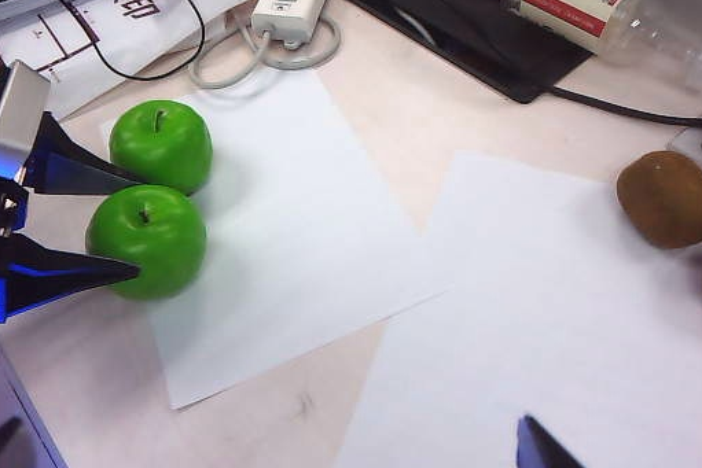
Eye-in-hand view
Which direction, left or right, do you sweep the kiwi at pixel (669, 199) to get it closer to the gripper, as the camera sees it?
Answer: left
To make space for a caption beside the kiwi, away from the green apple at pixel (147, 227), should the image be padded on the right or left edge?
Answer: right
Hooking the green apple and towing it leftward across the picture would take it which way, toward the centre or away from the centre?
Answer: away from the centre
